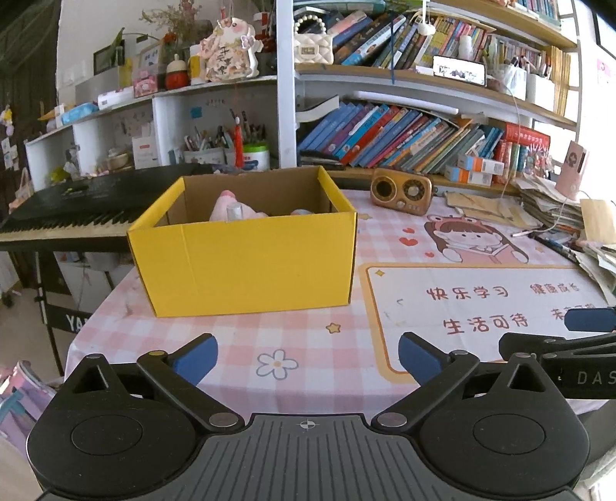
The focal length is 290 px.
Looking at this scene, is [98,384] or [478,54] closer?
[98,384]

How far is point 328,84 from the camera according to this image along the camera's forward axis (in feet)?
2.625

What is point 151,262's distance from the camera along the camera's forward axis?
27.0 centimetres

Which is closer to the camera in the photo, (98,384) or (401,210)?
(98,384)

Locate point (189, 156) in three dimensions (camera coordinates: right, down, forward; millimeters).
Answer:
(-391, -357, 832)

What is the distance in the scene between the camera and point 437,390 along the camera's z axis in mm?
70

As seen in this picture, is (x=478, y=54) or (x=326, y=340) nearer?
(x=326, y=340)

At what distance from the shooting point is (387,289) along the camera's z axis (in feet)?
1.195

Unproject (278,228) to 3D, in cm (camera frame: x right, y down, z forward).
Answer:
(-2.9, -3.6, 27.0)

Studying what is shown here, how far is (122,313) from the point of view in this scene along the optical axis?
1.029 feet

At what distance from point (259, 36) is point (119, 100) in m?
0.500

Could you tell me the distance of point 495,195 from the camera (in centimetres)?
71.0

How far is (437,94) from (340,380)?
0.864 metres

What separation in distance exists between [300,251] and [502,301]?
29.1 cm

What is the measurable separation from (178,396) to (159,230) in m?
0.229

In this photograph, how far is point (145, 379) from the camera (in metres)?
0.078

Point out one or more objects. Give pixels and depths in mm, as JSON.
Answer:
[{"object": "black keyboard piano", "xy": [77, 208], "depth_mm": 612}, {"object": "small white bottle", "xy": [234, 211], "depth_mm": 289}, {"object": "pink checked desk mat", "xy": [308, 339], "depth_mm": 291}, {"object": "yellow cardboard box", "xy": [246, 262], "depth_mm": 286}]

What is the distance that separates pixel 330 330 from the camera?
30.3 cm
